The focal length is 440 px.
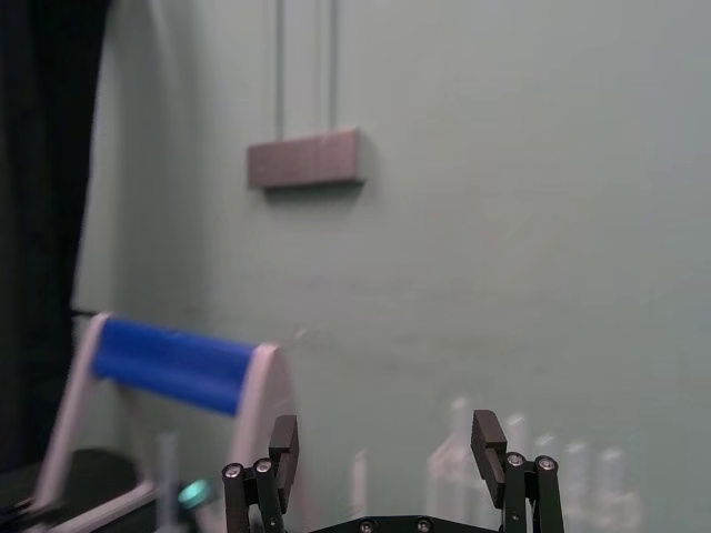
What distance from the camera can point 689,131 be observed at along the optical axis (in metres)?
0.538

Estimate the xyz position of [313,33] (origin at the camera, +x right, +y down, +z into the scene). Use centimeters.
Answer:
(-8.7, -45.5, 82.4)

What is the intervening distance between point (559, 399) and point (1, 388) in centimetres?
93.6

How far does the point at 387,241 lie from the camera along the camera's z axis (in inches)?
30.09

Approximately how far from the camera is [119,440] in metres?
1.185

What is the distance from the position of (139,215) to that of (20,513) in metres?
0.864

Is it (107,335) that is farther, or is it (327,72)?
(327,72)

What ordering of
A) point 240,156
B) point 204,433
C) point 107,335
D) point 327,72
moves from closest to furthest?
1. point 107,335
2. point 327,72
3. point 240,156
4. point 204,433

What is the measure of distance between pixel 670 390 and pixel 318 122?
702mm

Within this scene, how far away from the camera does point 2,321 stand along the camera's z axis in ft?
2.532

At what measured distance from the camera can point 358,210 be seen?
0.793 m

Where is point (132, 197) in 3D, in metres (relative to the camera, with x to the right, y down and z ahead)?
(-0.603, -0.203, 1.154)

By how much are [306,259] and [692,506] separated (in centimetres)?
69.0

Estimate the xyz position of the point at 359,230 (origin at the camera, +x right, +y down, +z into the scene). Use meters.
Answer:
(-0.001, -0.078, 0.794)

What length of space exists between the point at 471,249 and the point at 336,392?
37.5cm

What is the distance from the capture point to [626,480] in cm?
58.2

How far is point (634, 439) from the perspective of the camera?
1.886 feet

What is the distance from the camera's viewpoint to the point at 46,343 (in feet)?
2.771

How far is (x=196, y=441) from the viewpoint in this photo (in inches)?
40.93

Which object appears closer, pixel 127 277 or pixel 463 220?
pixel 463 220

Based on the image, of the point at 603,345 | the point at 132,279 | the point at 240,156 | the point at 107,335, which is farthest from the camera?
the point at 132,279

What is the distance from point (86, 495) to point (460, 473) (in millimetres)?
560
